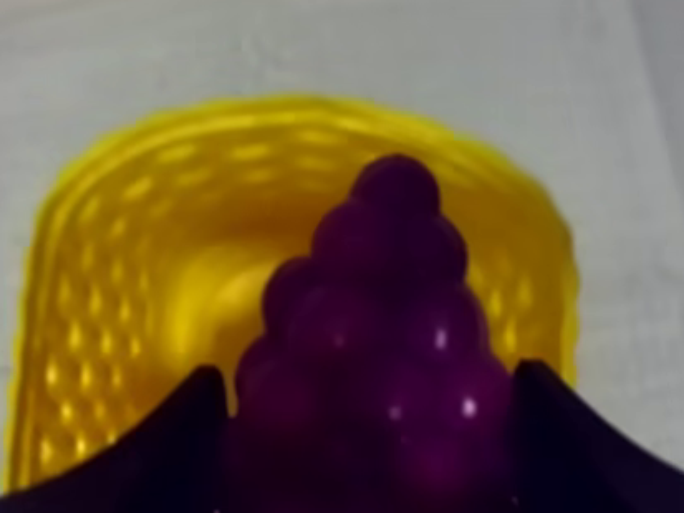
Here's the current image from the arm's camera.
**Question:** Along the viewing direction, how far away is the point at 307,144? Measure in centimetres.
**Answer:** 23.4 cm

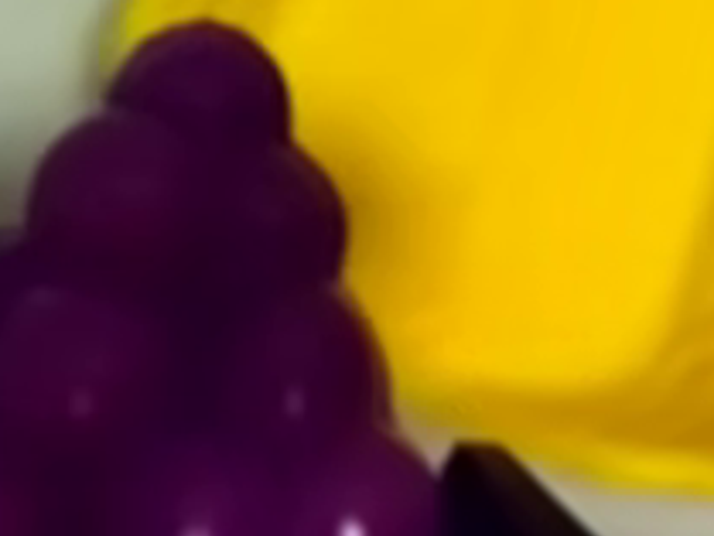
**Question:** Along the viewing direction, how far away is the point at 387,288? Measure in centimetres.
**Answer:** 32.8 cm

